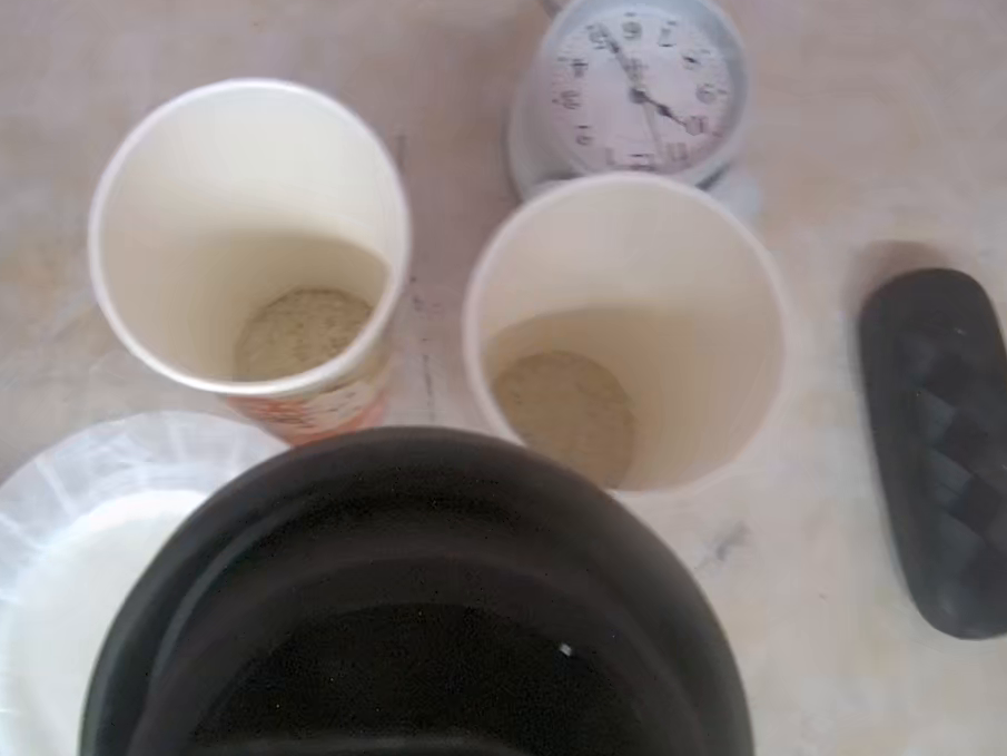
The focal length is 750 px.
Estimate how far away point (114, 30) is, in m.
0.411
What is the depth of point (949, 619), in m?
0.333
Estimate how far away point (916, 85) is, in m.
0.404
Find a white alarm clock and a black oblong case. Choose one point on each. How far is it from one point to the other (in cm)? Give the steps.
White alarm clock: pixel (629, 79), depth: about 35.8 cm
Black oblong case: pixel (946, 452), depth: about 33.5 cm
Difference in the image plane: about 21.5 cm
Depth difference = 35.8 - 33.5 = 2.3 cm
Distance = sqrt(difference in the image plane^2 + depth difference^2) = sqrt(21.5^2 + 2.3^2) = 21.6 cm
